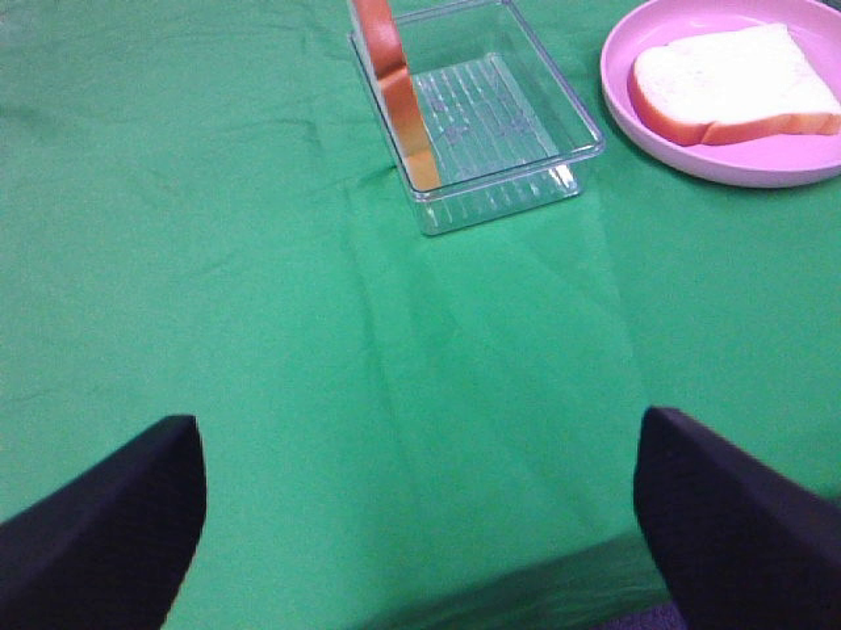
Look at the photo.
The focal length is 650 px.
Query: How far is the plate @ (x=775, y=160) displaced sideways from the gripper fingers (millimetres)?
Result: right: 256 millimetres
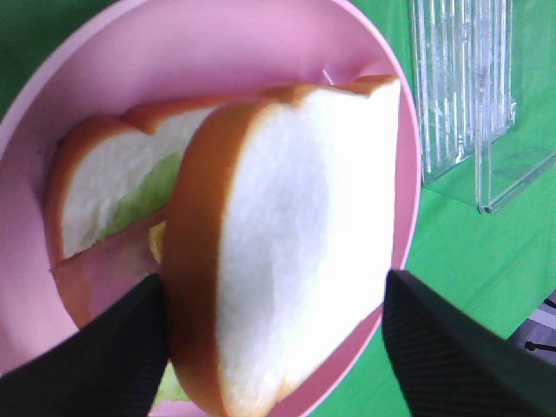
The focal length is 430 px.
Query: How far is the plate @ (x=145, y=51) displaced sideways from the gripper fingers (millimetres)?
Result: left: 45 millimetres
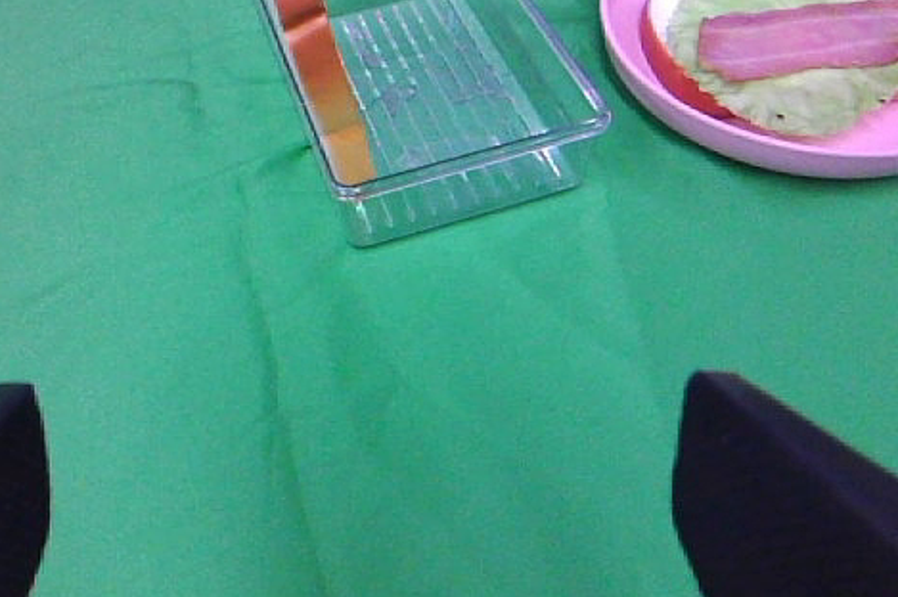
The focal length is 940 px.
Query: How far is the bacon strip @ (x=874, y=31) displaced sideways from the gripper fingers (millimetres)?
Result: right: 261 millimetres
